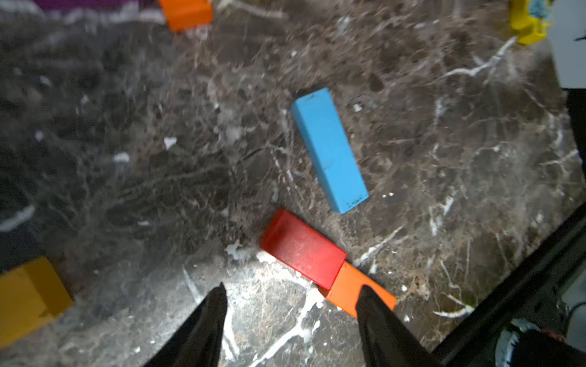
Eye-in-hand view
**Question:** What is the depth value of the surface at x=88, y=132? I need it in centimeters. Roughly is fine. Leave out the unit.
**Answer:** 12

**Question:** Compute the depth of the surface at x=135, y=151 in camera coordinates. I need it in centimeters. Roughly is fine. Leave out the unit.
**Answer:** 13

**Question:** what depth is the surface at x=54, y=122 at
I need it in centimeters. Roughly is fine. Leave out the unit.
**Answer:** 12

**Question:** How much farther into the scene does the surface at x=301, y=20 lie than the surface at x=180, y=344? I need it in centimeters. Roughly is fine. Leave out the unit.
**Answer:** 10

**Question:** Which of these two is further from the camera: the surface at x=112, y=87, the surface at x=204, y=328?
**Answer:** surface at x=112, y=87

